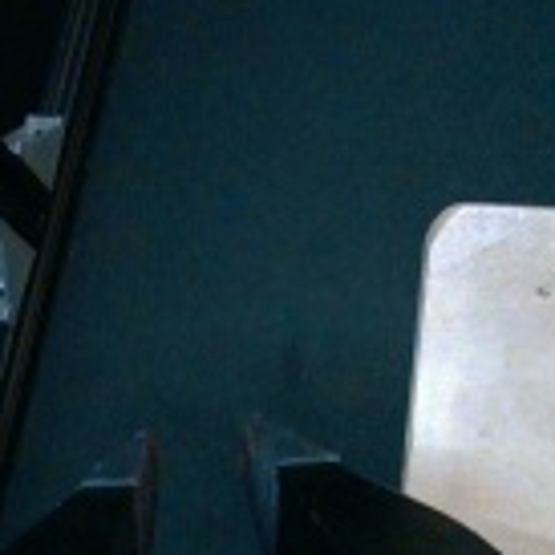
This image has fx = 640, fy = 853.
The z-distance from the camera to point [269, 504] is 0.124 m.
The distance between the camera and point [467, 46] comes out to 0.266 m.
In camera coordinates, point [516, 99] has a depth of 0.256 m.
From the lens, point [188, 313] is about 0.260 m away.
Point [382, 123] has a depth from the camera of 0.265 m.
The camera sees point [220, 403] at a depth of 0.248 m.
Relative to the camera, point [143, 532] sits at a depth of 0.118 m.
The distance from point [143, 532] to point [188, 313] is 0.145 m.
